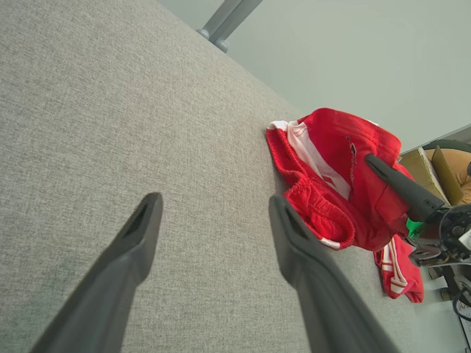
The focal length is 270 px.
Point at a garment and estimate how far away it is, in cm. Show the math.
Position in the image: (350, 207)
Opposite edges: (324, 108), (364, 248)
Size in pixels = √((364 - 324)² + (248 - 108)²) = 146 px
Real size ≈ 17.6 cm
Depth = focal length × real size / size in pixels = 270 × 17.6 / 146 = 32.5 cm
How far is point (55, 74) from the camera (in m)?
0.179
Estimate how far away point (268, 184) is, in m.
0.297
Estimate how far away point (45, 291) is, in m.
0.135
